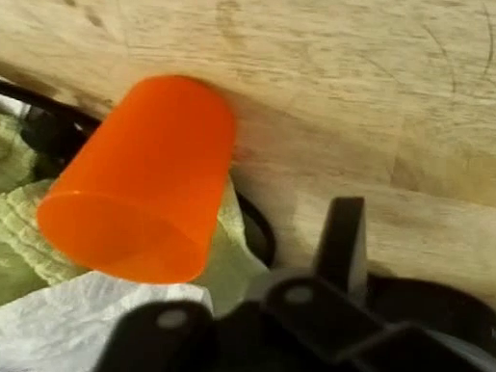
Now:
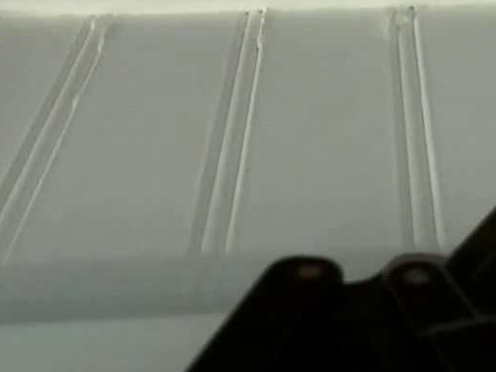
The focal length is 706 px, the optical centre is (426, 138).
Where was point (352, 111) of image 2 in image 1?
out of view
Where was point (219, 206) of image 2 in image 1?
out of view
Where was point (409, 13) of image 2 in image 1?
out of view
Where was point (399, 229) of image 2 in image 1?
out of view
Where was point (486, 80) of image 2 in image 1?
out of view
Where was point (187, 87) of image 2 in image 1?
out of view
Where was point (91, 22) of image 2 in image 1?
out of view
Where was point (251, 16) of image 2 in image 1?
out of view
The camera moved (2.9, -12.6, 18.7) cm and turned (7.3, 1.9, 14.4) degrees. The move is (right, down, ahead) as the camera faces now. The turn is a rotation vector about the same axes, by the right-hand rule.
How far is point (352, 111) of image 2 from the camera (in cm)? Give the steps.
Same point in image 1: out of view, so can't triangulate
Depth ≈ 22.6 cm
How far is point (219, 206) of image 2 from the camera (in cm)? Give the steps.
Same point in image 1: out of view, so can't triangulate
Depth ≈ 19.4 cm
